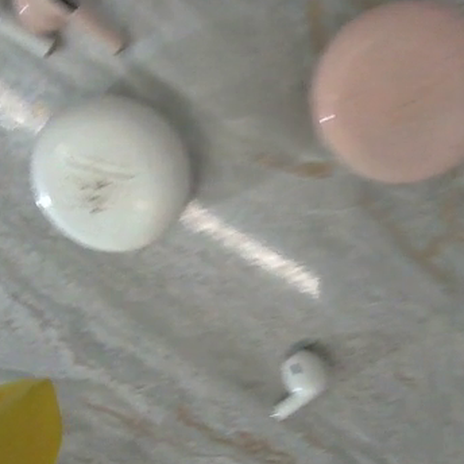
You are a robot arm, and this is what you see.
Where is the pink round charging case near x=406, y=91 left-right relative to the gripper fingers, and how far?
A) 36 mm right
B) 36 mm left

A)

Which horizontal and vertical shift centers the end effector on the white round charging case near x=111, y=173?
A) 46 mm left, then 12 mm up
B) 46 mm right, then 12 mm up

A)

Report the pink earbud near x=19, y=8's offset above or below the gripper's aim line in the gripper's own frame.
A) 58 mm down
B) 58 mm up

B)

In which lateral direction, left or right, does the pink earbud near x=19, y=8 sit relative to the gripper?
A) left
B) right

A)

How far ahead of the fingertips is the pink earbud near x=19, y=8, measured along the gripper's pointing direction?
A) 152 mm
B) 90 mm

B)

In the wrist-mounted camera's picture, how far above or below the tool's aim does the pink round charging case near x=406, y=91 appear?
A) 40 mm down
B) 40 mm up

B)

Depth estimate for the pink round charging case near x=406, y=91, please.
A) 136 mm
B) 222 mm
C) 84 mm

A)

